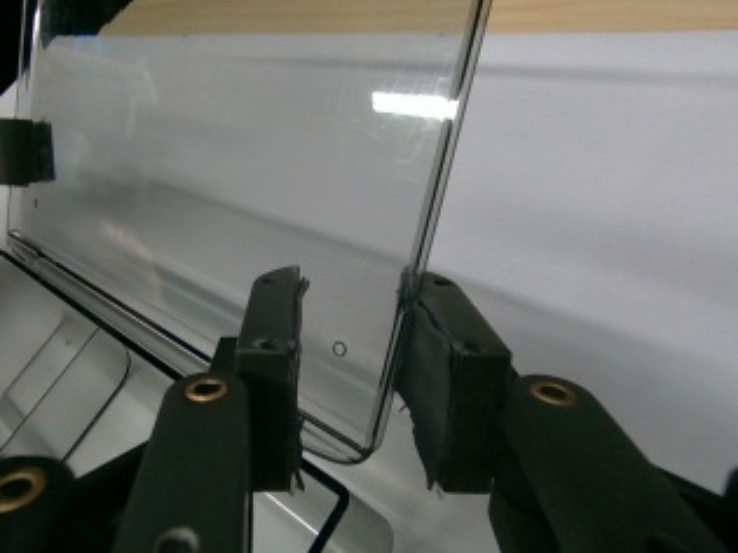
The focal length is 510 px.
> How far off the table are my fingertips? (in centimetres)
5.1 cm
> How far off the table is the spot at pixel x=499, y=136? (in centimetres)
0.0 cm
